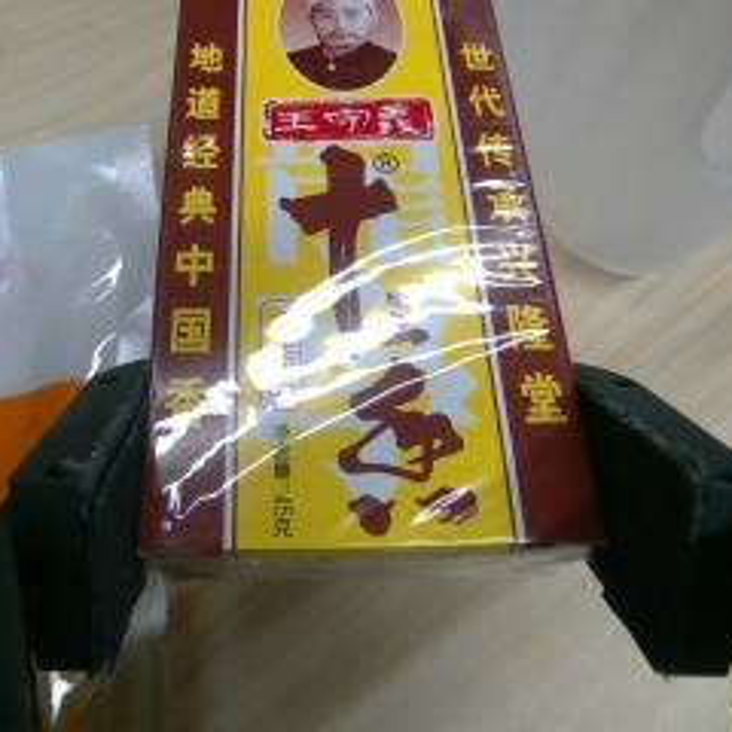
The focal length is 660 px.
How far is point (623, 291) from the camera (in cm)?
17.9
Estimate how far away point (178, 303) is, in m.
0.088
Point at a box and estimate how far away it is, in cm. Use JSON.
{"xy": [367, 437], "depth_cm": 8.1}
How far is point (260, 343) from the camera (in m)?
0.086
